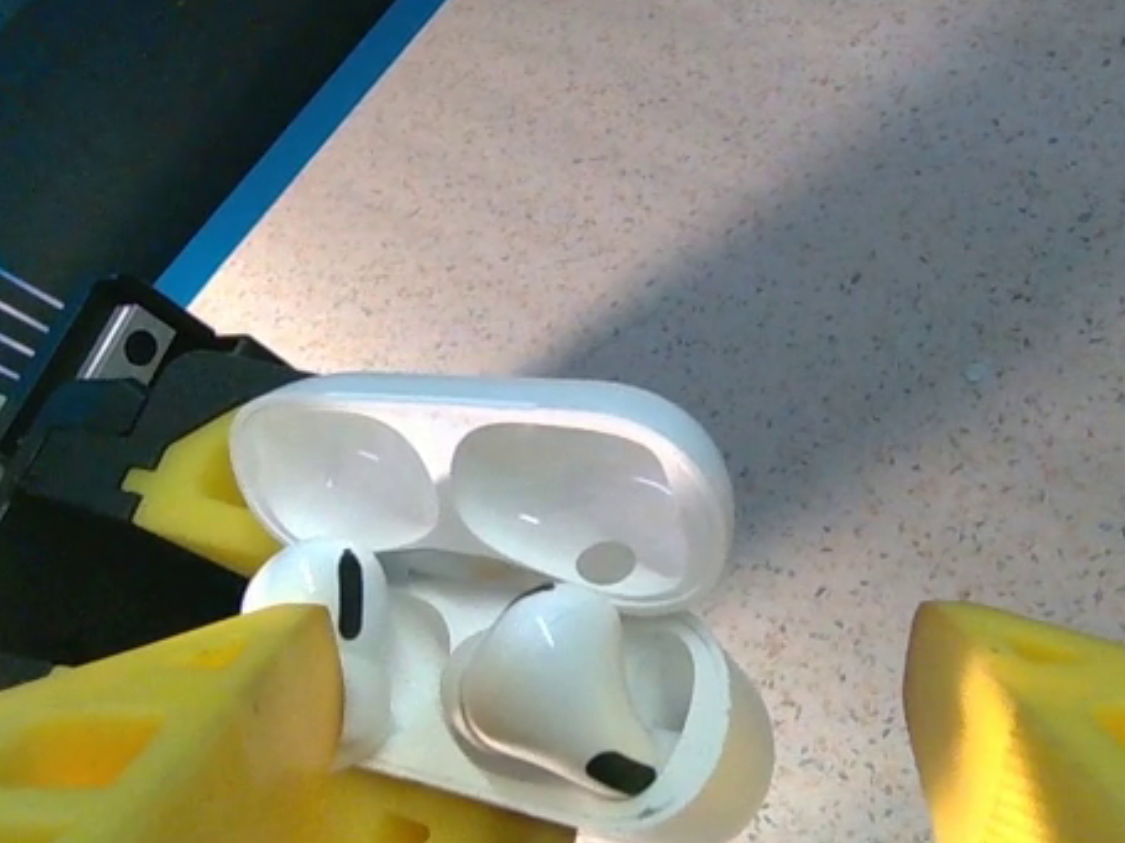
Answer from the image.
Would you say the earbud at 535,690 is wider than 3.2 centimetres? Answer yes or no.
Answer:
No.
